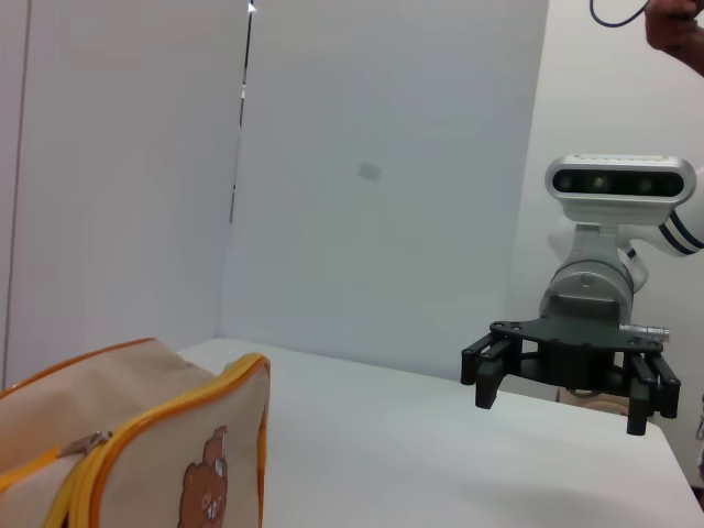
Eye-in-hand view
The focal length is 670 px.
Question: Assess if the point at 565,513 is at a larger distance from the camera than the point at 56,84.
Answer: no

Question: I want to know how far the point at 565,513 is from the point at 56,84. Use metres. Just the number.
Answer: 0.545

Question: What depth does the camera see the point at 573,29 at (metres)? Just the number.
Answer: 1.545

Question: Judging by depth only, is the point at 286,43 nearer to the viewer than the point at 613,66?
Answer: yes

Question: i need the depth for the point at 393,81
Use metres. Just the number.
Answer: 0.796

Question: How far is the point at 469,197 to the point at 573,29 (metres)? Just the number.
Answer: 0.962

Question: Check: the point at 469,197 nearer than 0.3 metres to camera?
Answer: no

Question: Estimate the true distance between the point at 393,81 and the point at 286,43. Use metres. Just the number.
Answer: 0.139

